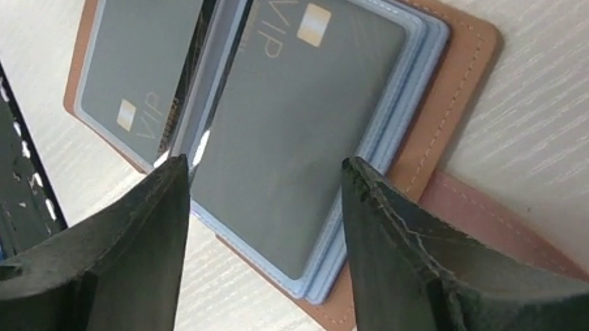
Which way across the photo must the dark grey VIP card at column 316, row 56 be dragged so that it reaches the card holder at column 412, row 63? Pick right or left.
[A] right
[B] left
A

Is advancing the gripper 3.1 in enough to take its fingertips past the dark grey VIP card?
[A] No
[B] Yes
B

